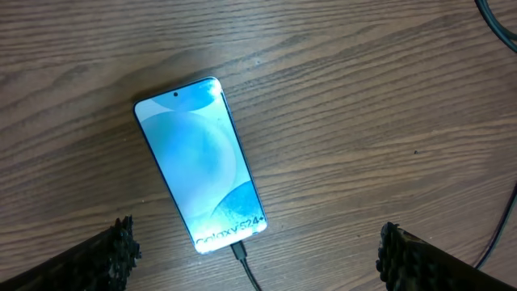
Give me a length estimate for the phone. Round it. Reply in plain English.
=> About 6 inches.
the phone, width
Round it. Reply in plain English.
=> The phone: about 3 inches.
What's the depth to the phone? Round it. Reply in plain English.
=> Looks like 9 inches.
